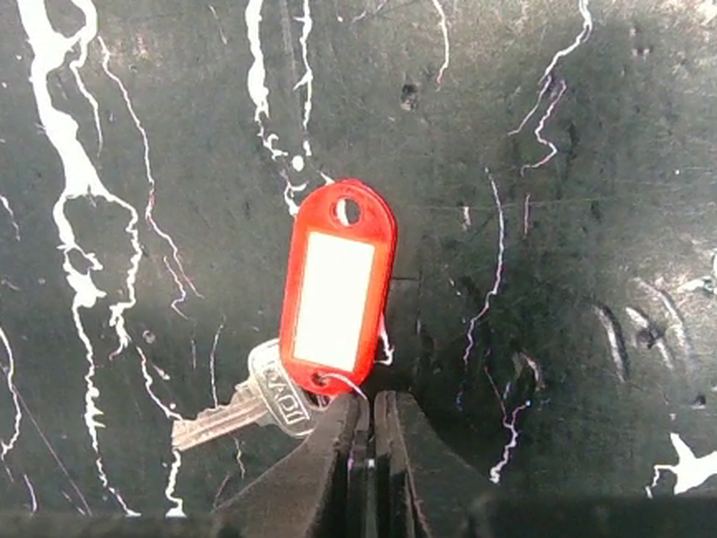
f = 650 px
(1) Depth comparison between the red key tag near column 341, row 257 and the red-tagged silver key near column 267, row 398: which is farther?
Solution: The red-tagged silver key is further.
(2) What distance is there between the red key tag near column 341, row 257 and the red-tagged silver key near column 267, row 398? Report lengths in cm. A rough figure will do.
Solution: Approximately 4 centimetres.
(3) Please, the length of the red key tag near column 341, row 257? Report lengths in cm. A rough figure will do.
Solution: close to 5 centimetres
